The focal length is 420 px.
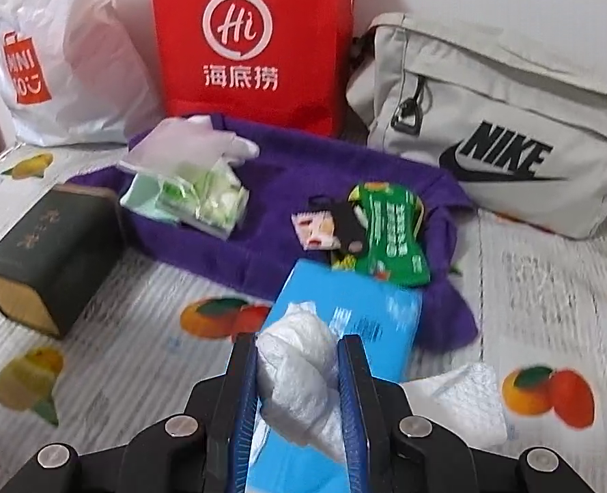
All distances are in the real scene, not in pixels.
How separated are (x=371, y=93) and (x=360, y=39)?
0.273 ft

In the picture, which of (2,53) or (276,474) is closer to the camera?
(276,474)

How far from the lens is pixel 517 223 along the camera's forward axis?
0.427 metres

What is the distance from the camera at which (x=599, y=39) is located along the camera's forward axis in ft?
1.402

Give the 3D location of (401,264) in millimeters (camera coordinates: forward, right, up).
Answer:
(312, 74, -14)

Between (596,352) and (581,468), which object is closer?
(581,468)

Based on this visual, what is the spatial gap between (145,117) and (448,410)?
536mm

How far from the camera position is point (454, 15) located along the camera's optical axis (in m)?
0.471

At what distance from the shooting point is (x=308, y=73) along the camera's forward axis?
45.3 cm

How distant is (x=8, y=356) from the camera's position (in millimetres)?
270

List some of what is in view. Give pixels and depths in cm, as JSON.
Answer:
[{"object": "strap", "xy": [410, 107], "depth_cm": 41.9}, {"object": "loose white tissue", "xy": [461, 397], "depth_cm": 11.9}, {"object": "blue tissue pack", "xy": [345, 321], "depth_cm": 24.1}, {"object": "crumpled white tissue", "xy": [297, 369], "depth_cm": 10.3}]

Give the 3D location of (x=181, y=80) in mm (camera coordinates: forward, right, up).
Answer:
(496, -156, 213)

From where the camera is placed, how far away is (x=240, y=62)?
1.510ft

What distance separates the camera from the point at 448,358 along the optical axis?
0.293m

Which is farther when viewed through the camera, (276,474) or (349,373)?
(276,474)

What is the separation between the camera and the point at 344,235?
0.338 metres

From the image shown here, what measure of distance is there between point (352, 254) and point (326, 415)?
0.220m

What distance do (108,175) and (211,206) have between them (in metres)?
0.130
